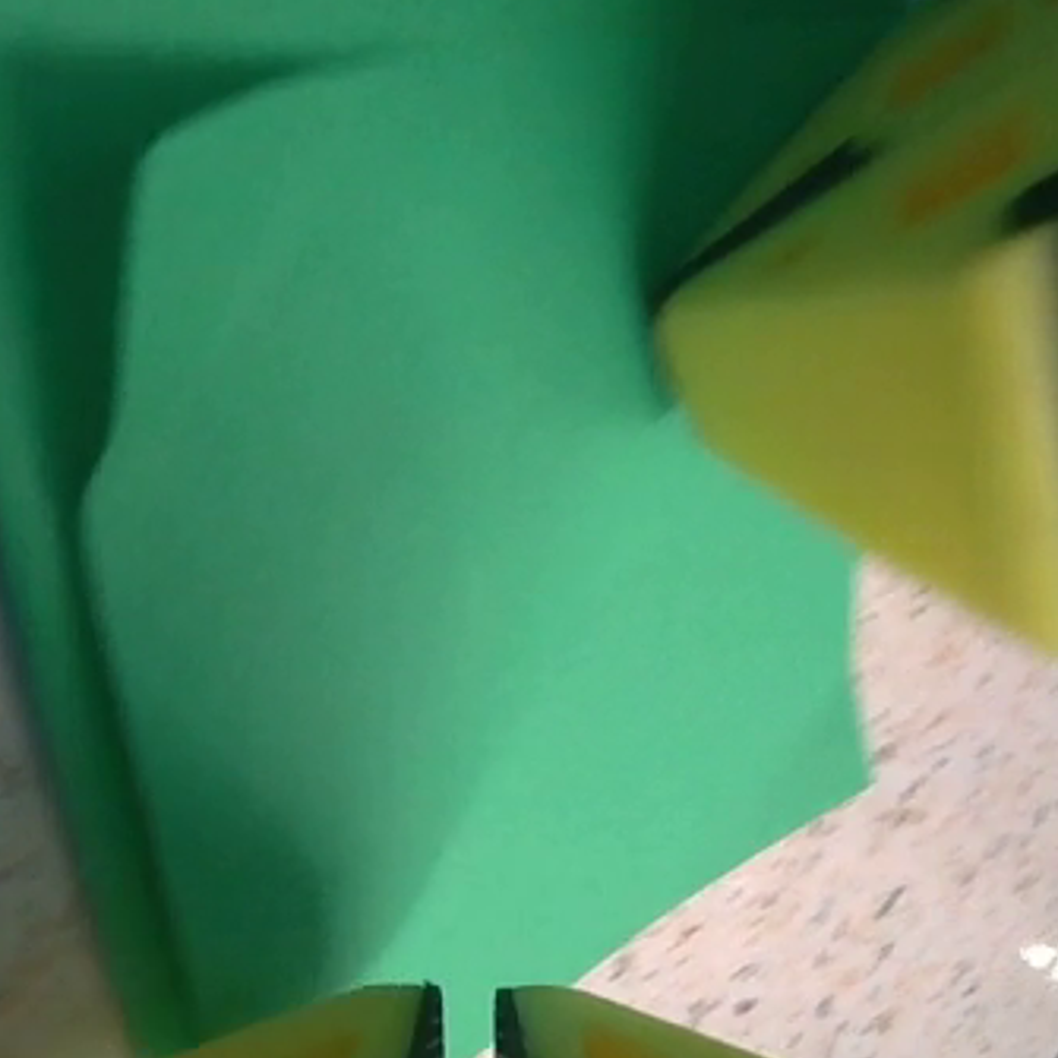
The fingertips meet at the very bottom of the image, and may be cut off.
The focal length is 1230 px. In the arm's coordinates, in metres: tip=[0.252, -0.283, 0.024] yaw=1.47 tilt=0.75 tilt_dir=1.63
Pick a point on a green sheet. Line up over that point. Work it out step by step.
Green sheet: at (301, 153)
Spot straight below the gripper: (345, 948)
Gap right in the image ≈ -0.001 m
Gap up in the image ≈ 0.063 m
Image right, in the arm's axes = (cos(yaw), sin(yaw)) = (cos(1.47), sin(1.47)) = (0.101, 0.995)
Image up, in the arm's axes = (-sin(yaw), cos(yaw)) = (-0.995, 0.101)
Move = gap right × image right + gap up × image up = -0.001 × (0.101, 0.995) + 0.063 × (-0.995, 0.101) = (-0.063, 0.005) m
Goal = tip + move = (0.252, -0.283) + (-0.063, 0.005) = (0.189, -0.278) m
Length of the move = √((-0.063)² + 0.005²) = 0.063 m
Lined up already (within 0.02 m)? 0.063 ≥ 0.02, so no
